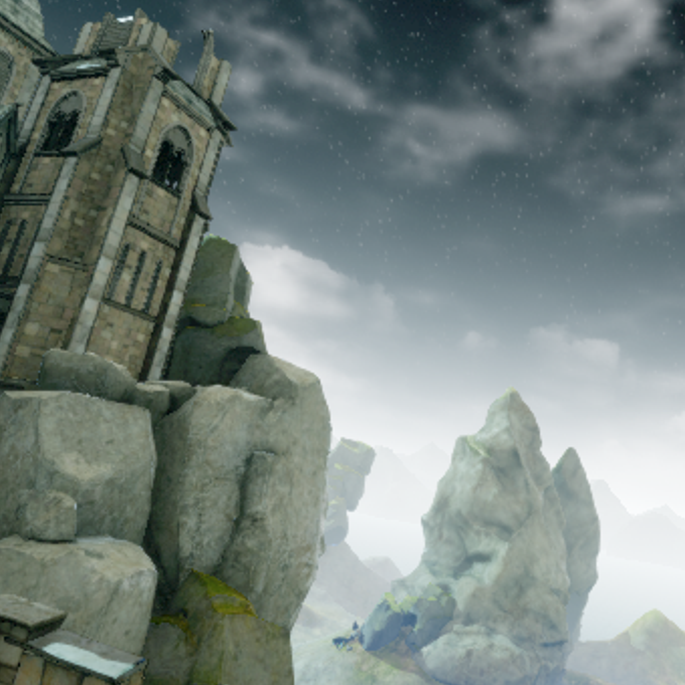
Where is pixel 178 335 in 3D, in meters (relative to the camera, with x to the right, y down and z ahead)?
(-7.64, -0.54, 32.58)

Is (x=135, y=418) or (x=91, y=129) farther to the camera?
(x=91, y=129)

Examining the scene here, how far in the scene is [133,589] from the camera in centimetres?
2034

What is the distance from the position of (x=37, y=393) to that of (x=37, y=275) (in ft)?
16.6

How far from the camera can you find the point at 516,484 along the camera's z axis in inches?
2764

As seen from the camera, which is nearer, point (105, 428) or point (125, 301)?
point (105, 428)

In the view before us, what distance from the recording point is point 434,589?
64630 millimetres

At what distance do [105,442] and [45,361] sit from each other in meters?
3.93

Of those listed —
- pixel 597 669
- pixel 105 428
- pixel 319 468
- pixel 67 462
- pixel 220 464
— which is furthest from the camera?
pixel 597 669

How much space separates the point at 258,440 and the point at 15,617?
16.0 m

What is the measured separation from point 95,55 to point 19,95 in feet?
40.8

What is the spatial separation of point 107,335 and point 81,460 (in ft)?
22.2

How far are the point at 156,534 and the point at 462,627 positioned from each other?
4461 cm

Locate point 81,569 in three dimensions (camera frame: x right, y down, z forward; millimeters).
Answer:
(-7057, 6166, 19948)

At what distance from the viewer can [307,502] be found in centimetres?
2935

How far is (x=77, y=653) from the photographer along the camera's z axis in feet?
36.9

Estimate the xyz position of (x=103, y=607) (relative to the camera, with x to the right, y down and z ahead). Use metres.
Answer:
(-6.24, 7.02, 19.37)

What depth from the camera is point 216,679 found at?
21.6m

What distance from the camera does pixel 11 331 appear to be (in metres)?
25.4

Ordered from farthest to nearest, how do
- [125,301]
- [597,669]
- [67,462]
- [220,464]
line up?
[597,669] → [125,301] → [220,464] → [67,462]

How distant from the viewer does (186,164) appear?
3030 centimetres

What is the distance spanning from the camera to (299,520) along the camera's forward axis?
28709 mm

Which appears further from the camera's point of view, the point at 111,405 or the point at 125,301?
the point at 125,301
